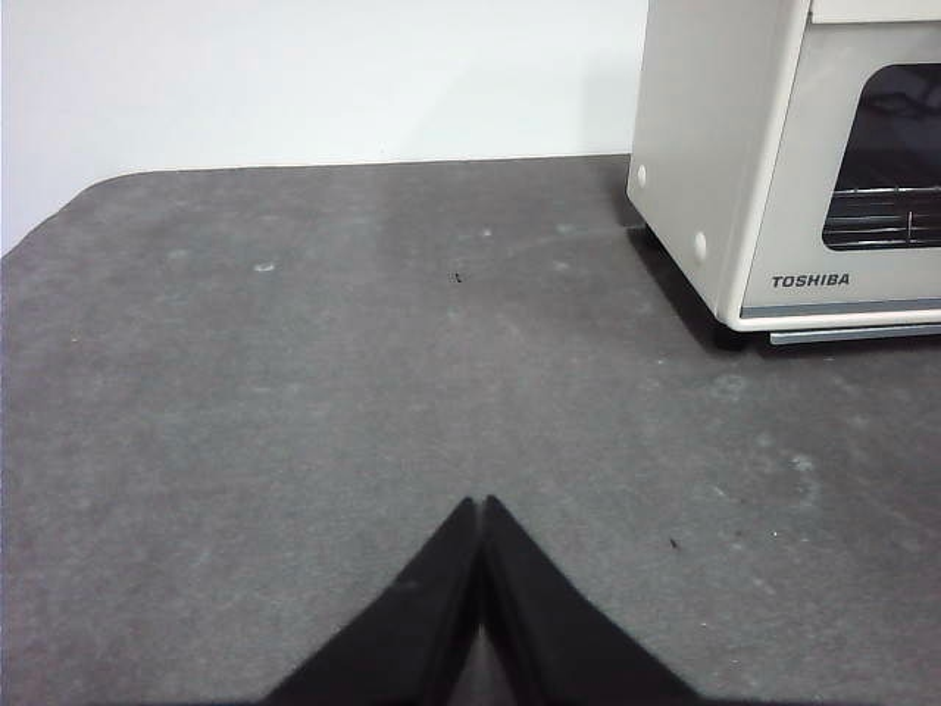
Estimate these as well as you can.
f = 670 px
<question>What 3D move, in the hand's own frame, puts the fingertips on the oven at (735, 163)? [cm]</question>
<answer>Right by 12.4 centimetres / up by 4.3 centimetres / forward by 23.8 centimetres.</answer>
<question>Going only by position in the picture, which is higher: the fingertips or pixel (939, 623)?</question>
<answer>The fingertips.</answer>
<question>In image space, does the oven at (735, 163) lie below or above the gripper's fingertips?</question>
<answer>Above.</answer>
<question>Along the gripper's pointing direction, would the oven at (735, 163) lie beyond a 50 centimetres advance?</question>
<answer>No.</answer>
